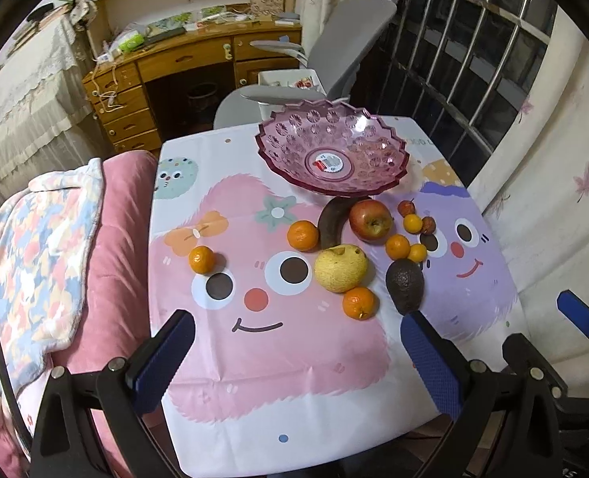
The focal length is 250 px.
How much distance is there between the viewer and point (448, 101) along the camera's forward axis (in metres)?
0.566

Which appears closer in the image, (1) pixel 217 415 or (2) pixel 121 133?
(1) pixel 217 415

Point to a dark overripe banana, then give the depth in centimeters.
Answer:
[333, 221], 37.4 centimeters

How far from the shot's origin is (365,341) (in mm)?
312

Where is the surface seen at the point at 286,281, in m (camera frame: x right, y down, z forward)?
(-0.012, 0.061, 0.352)

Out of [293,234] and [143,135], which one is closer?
[293,234]

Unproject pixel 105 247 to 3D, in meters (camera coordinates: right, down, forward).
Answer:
(-0.490, 0.019, 0.501)

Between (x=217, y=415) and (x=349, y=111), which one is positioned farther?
(x=349, y=111)

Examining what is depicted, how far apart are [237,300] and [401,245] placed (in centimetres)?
25.6

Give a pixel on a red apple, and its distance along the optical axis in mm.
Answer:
[370, 219], 346 mm

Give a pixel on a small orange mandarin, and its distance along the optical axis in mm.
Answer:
[359,302], 305 mm

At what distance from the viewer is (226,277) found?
0.350 meters

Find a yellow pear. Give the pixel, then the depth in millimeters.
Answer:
(340, 268), 302 millimeters

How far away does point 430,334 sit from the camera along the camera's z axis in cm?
8.5

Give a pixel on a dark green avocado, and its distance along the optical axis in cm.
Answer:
[404, 286], 30.7 cm

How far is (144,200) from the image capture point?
2.096 ft

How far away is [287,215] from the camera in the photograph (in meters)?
0.407

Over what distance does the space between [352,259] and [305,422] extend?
22.8cm

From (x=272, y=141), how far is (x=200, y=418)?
46.9 cm

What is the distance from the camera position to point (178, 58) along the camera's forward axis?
2.834ft

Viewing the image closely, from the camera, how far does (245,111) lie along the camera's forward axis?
87.1 cm

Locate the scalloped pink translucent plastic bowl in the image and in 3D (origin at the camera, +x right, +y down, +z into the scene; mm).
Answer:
[289,147], at (-11, -178, 457)

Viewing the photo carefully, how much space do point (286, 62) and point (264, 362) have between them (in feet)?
4.351
